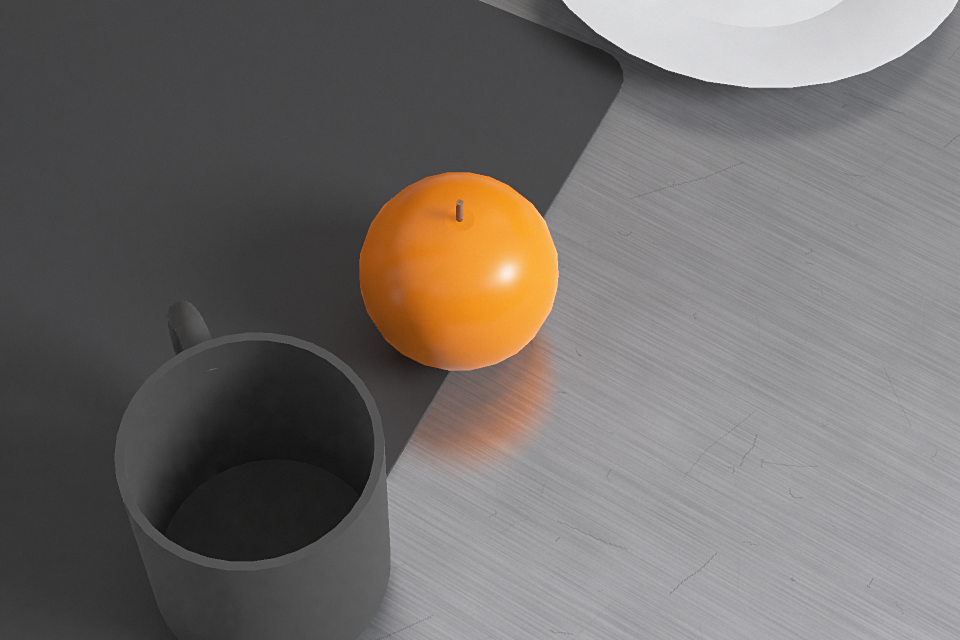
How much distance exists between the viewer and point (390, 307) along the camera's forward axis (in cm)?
64.6

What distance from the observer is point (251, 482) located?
65.6 centimetres

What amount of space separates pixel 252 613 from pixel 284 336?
89mm

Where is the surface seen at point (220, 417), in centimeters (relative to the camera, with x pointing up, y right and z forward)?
(-3.3, -8.9, 62.7)

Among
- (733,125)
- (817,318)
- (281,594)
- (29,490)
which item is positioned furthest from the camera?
(733,125)

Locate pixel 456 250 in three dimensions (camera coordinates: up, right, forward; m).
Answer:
(0.024, -0.008, 0.637)

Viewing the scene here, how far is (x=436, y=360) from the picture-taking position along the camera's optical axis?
0.655 meters

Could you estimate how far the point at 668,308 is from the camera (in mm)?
706

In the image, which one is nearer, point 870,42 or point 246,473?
point 246,473

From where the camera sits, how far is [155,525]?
629 millimetres

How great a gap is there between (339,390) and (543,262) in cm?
9.7

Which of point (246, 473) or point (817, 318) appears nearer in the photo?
point (246, 473)

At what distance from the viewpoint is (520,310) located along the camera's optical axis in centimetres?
64.5

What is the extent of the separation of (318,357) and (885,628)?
0.724 ft

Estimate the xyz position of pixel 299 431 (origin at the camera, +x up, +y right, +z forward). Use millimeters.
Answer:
(-39, -63, 641)

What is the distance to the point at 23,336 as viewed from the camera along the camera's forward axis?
0.691 meters

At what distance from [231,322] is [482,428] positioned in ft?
0.344

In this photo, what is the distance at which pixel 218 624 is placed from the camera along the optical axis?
23.15 inches

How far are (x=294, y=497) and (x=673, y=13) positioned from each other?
27.0 centimetres

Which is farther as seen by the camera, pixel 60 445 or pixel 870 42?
pixel 870 42

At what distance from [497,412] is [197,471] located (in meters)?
0.113

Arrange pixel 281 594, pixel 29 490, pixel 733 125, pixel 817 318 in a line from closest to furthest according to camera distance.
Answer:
pixel 281 594 → pixel 29 490 → pixel 817 318 → pixel 733 125

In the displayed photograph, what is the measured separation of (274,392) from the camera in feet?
2.033
